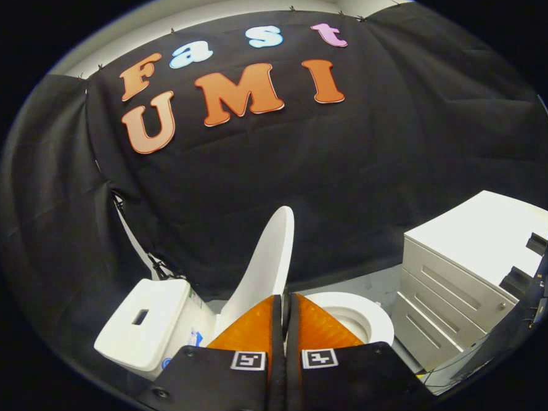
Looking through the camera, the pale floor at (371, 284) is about 147.6 cm away.
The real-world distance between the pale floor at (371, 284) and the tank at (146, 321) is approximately 171.4 cm.
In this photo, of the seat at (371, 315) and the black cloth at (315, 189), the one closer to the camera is the seat.
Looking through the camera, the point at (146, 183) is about 106.4 cm away.
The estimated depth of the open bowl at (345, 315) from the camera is 60.5 cm.
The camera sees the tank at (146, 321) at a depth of 35.1 cm.
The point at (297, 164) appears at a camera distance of 107.3 cm.
